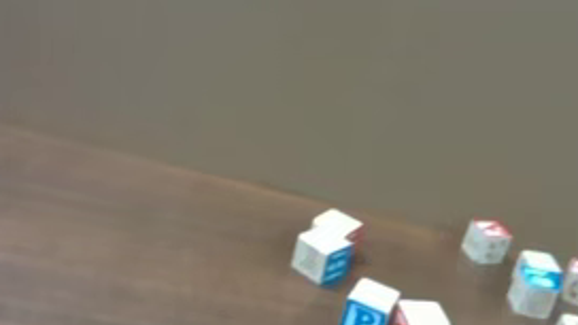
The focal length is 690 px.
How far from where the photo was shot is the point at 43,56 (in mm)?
643

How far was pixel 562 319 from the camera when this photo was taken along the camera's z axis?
492 mm

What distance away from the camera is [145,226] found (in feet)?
1.812

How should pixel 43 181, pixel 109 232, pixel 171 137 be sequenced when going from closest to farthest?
1. pixel 109 232
2. pixel 43 181
3. pixel 171 137

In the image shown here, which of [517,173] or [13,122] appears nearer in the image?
[517,173]

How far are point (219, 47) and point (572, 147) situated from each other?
325 millimetres

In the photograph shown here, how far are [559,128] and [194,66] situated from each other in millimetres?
326

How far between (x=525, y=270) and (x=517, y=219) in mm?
104

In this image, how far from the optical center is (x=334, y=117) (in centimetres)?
62.7

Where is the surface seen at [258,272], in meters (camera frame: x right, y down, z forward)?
(-0.021, 0.082, 0.522)

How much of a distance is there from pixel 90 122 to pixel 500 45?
36.4 centimetres

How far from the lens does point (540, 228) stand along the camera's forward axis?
2.100ft

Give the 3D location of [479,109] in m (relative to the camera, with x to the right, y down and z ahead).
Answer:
(0.170, -0.048, 0.605)

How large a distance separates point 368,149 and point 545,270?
0.193m

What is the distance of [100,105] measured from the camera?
65.3 cm

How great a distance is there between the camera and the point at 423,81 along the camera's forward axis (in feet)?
1.978

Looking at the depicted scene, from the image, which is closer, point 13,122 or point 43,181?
point 43,181

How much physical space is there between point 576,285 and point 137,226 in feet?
1.198

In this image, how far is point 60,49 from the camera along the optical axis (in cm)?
63.8

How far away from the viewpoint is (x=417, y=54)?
59.5cm

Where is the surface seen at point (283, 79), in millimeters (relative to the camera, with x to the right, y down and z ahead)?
(-1, -71, 620)

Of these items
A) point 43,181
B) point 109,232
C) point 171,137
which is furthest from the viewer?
point 171,137

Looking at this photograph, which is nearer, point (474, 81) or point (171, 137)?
point (474, 81)
